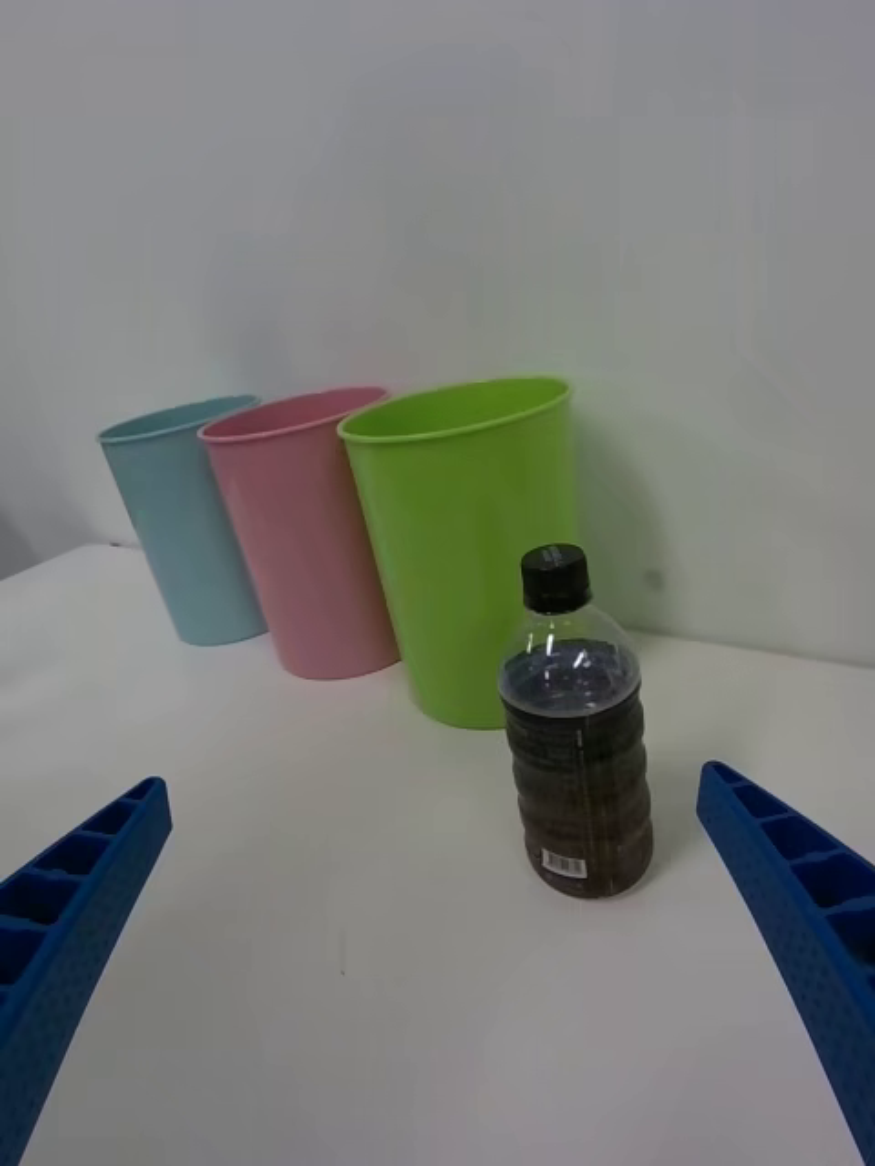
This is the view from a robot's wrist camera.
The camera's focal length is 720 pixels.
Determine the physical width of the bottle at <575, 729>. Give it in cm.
6.5 centimeters or so.
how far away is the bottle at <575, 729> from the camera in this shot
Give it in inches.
About 12.7 inches.
